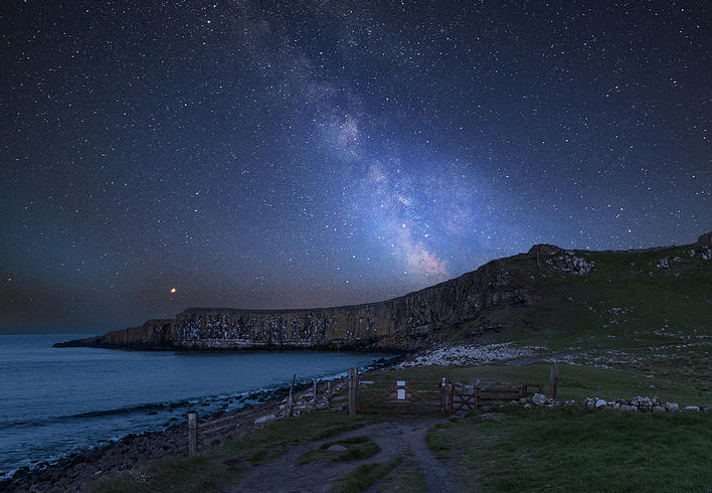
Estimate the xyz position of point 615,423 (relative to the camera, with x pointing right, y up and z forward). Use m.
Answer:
(10.45, -7.12, 17.54)

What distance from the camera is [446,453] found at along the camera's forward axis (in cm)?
1864

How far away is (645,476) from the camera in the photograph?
11823 mm

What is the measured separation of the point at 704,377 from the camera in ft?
130

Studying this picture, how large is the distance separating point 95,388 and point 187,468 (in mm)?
71928

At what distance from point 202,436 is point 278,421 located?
7977 mm

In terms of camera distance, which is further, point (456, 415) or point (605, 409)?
point (456, 415)

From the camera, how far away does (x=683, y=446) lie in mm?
13896

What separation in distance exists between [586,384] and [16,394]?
260ft

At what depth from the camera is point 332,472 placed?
55.1 feet

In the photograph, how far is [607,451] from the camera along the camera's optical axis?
48.4 ft

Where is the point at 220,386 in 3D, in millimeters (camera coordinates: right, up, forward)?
(-22333, -23677, 78460)

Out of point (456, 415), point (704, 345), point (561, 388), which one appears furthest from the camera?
point (704, 345)

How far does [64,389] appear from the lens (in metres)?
77.1

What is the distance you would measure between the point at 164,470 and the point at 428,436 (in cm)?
1165

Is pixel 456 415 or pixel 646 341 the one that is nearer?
pixel 456 415

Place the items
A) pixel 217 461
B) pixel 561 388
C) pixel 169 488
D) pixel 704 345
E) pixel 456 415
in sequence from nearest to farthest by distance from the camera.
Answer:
pixel 169 488, pixel 217 461, pixel 456 415, pixel 561 388, pixel 704 345

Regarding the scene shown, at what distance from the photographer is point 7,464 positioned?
34.0 meters

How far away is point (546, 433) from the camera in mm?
18405

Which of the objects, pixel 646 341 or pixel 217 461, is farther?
pixel 646 341

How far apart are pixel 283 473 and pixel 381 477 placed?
380 centimetres

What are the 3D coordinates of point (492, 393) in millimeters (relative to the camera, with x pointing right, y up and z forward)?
(8675, -9372, 28215)

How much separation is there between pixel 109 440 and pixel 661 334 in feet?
266
